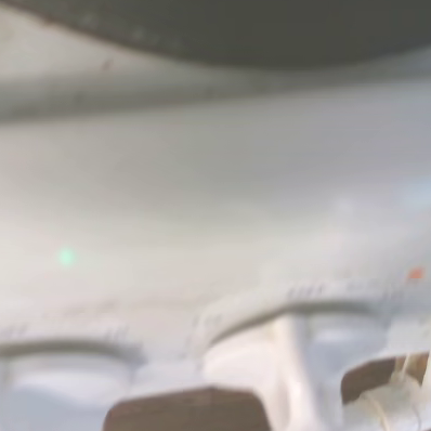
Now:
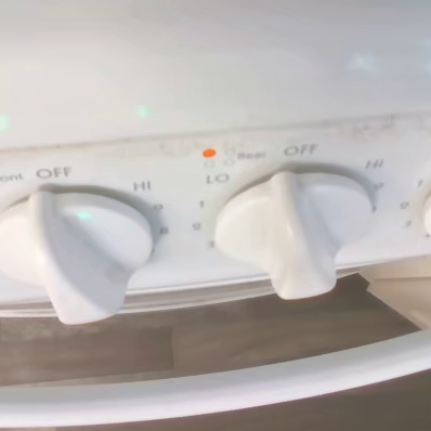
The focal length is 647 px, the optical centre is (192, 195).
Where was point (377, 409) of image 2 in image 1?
hidden
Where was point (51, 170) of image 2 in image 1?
out of view
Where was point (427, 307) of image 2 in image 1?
hidden
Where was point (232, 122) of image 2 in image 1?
out of view
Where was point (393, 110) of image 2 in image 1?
[101, 300]
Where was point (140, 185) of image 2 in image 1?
out of view
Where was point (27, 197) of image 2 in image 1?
out of view
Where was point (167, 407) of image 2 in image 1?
out of view
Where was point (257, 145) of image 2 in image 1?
out of view
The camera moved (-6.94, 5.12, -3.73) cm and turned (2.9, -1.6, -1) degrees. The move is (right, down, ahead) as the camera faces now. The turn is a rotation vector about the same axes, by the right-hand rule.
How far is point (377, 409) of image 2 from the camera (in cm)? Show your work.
In image 1: hidden, so can't triangulate
Depth by eye ≈ 107.4 cm
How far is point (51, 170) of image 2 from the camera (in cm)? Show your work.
In image 1: out of view, so can't triangulate
Depth by eye ≈ 18.0 cm
